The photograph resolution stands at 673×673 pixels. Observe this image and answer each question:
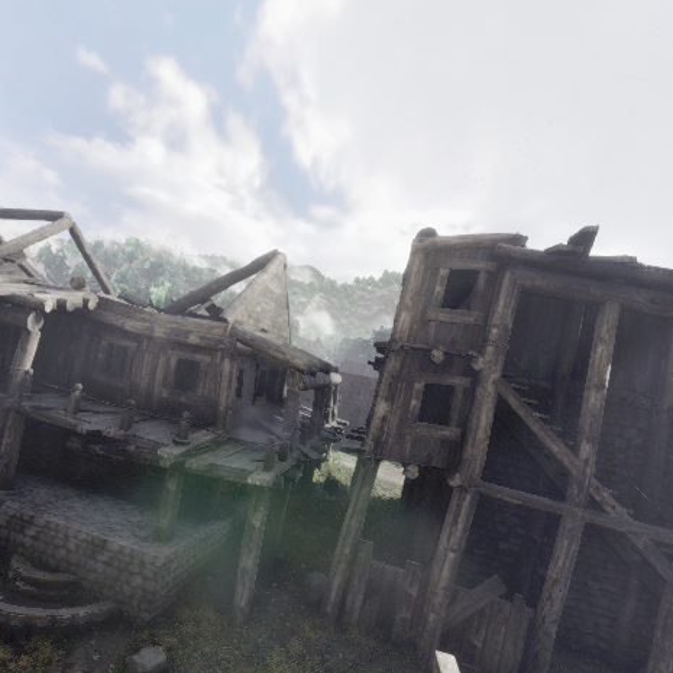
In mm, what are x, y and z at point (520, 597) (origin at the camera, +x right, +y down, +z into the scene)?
(4057, 5839, 10237)

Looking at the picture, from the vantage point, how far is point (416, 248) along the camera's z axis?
11932 mm

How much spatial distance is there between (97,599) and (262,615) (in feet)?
12.3

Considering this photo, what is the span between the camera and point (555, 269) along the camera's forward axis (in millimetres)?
12217

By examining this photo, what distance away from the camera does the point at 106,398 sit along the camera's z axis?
1313cm

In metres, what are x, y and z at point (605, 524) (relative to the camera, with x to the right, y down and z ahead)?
(5.84, 4.17, 10.42)

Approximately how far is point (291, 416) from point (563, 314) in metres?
7.91

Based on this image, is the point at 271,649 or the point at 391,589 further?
the point at 391,589

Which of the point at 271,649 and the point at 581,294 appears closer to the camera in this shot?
the point at 271,649

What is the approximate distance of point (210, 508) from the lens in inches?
488

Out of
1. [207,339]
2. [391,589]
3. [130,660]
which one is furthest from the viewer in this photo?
[207,339]

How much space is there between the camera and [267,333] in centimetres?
1748

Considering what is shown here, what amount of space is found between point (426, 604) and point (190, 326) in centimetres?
946

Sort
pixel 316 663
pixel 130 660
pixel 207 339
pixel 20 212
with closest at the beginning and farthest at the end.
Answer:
1. pixel 130 660
2. pixel 316 663
3. pixel 207 339
4. pixel 20 212

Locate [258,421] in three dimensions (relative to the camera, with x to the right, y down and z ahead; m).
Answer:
(-2.68, 2.93, 15.27)

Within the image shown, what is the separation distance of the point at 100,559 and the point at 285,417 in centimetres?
566

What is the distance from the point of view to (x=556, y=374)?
1314 cm

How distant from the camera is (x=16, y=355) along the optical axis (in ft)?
36.8

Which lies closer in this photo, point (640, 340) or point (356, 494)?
point (356, 494)

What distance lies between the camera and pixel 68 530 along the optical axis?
952 centimetres

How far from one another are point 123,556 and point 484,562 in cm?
930

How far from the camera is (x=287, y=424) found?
1248 cm

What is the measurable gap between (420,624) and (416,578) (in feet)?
3.26
